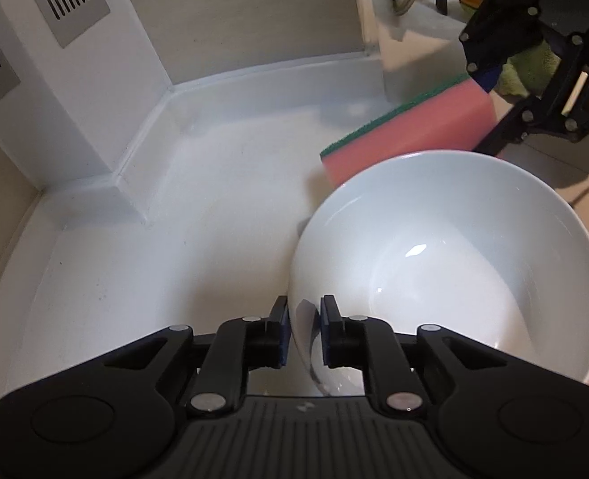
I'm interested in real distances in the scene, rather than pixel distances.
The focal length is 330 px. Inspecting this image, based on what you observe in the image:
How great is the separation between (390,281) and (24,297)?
38.8 centimetres

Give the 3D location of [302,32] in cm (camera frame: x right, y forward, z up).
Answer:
(0.6, 28.3, 20.2)

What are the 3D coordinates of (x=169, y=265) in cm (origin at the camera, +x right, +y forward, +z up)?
(-11.0, 27.8, -2.3)

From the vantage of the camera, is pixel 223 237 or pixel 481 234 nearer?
pixel 481 234

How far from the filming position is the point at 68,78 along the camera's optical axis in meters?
0.217

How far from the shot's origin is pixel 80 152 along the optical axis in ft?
0.872

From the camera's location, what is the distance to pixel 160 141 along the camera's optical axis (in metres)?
0.343

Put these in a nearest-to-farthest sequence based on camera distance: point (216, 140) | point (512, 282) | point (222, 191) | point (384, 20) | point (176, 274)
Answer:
1. point (512, 282)
2. point (176, 274)
3. point (222, 191)
4. point (216, 140)
5. point (384, 20)

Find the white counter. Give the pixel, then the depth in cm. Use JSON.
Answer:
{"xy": [152, 270], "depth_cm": 28.0}

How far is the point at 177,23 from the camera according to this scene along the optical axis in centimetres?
28.5

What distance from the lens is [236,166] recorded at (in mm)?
328

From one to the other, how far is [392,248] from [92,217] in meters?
0.332

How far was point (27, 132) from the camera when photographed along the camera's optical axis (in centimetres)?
24.5

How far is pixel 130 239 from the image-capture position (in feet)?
1.020

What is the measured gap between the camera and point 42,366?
249 mm

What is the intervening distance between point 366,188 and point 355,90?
0.194 meters

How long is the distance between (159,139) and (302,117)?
161 millimetres

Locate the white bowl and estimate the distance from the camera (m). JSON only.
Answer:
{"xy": [441, 256], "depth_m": 0.187}

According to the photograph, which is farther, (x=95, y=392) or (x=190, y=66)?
(x=190, y=66)
